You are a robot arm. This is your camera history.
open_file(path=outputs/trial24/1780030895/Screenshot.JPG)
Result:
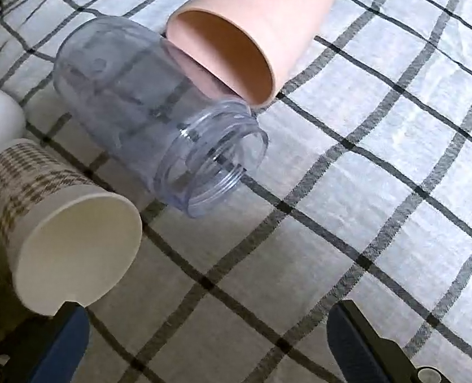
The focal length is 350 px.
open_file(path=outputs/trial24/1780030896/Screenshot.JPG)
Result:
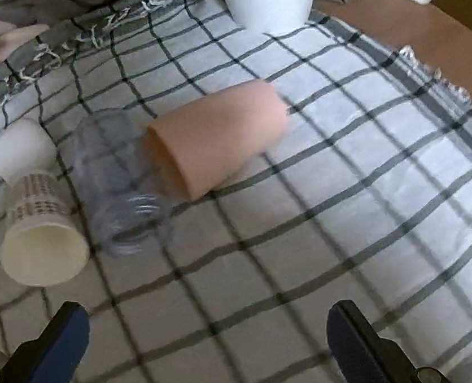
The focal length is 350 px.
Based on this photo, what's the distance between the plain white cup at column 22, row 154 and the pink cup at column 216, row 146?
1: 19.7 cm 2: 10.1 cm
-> 1
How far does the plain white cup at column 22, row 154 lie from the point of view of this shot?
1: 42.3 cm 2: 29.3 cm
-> 2
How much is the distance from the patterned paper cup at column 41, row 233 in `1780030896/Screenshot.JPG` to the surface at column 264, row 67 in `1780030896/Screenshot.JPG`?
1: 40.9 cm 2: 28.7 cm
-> 2
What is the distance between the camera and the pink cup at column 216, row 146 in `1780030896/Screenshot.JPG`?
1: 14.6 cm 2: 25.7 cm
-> 2
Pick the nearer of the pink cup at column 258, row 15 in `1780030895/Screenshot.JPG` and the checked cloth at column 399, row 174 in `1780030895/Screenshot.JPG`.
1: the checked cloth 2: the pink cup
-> 2
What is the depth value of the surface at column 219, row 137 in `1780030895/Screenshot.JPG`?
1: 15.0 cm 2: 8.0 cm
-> 1
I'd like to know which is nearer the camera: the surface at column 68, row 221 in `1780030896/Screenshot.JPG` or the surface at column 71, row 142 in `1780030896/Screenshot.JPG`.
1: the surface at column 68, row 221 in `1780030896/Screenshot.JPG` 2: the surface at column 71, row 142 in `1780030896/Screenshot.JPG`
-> 1
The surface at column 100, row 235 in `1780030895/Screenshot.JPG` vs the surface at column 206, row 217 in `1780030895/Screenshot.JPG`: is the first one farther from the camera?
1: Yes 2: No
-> 2
